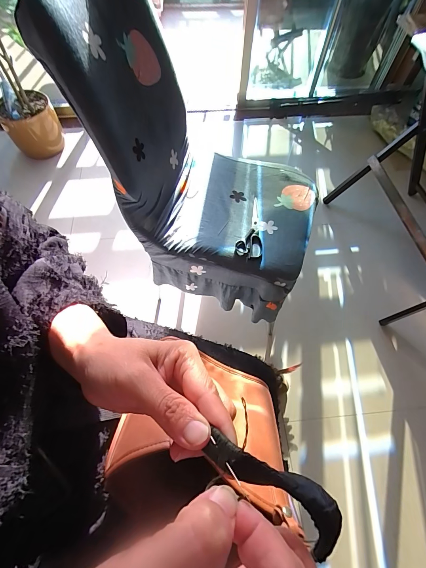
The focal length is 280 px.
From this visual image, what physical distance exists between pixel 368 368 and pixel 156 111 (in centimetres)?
106.4

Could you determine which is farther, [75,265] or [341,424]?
[341,424]

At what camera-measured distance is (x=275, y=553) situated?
11.1 cm

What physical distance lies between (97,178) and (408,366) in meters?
1.56

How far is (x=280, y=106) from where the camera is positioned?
67.30 inches

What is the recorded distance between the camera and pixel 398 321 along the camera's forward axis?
1078 mm

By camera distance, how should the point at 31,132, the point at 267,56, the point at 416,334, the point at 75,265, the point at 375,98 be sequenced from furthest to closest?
the point at 267,56 → the point at 375,98 → the point at 31,132 → the point at 416,334 → the point at 75,265

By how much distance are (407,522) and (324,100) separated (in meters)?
1.98

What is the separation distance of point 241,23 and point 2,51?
5.894 feet

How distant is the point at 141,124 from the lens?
615mm

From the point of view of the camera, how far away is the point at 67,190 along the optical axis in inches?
57.34

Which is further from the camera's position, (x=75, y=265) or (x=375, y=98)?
(x=375, y=98)

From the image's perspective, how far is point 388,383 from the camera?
3.316ft

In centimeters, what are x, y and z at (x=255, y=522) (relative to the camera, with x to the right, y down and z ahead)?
(1.8, 10.0, 11.9)

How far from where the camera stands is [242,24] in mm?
2082

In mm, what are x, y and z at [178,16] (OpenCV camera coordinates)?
(-236, -1846, 1951)

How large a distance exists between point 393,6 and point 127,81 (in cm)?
183.4

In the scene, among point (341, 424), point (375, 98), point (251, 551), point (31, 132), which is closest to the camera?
point (251, 551)

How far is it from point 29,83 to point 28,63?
0.08 m

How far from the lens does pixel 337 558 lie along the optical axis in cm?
81.0

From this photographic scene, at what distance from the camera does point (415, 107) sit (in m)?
1.39

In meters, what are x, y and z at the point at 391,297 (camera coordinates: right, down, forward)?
(0.705, 0.054, 1.116)

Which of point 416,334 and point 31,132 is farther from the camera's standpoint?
point 31,132
